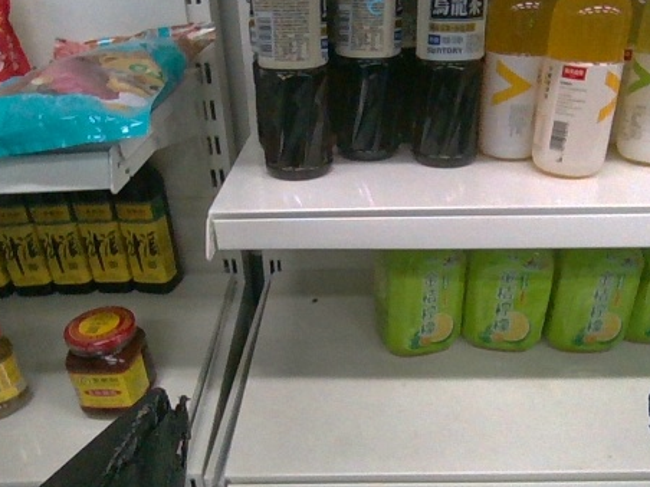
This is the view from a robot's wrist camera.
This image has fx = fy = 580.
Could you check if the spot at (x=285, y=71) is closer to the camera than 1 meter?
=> Yep
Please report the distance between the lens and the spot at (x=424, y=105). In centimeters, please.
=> Approx. 55.6 centimeters
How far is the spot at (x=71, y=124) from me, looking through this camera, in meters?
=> Approx. 0.443 meters
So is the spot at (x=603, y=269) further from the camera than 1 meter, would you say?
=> Nope
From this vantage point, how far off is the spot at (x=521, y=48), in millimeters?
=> Approx. 533 millimeters
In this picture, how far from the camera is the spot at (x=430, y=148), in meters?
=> Approx. 0.567 meters
